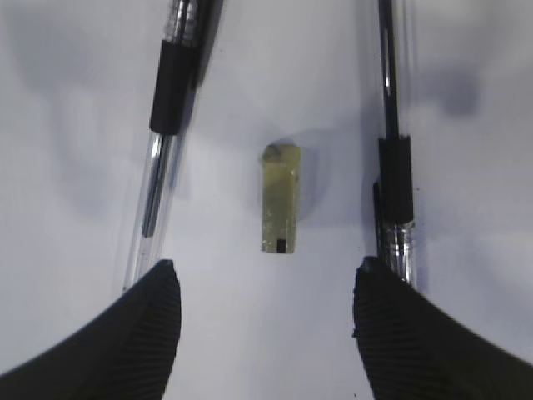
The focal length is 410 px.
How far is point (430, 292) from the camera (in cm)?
16.0
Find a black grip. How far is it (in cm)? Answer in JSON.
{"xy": [395, 150], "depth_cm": 13.5}
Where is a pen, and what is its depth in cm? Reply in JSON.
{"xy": [393, 191], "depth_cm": 14.0}
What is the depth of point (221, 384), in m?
0.19
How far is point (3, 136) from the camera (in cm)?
15.7
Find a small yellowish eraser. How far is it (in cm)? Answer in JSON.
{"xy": [280, 157], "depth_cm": 13.2}
